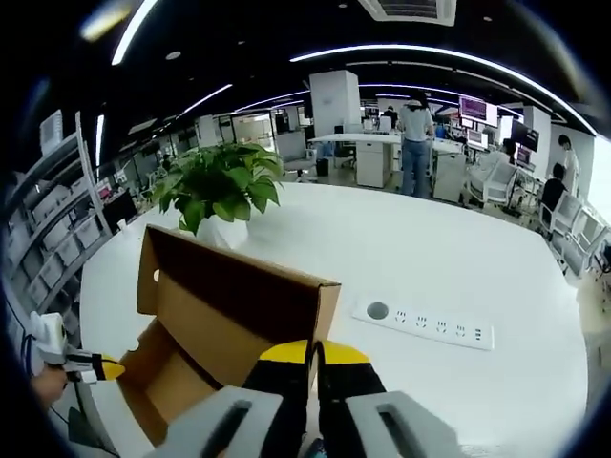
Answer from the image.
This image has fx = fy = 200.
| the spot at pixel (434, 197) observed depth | 2.5 m |
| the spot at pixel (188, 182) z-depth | 0.4 m |
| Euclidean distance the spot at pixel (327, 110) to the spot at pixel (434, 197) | 3.6 m |
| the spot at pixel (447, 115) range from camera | 3.9 m |
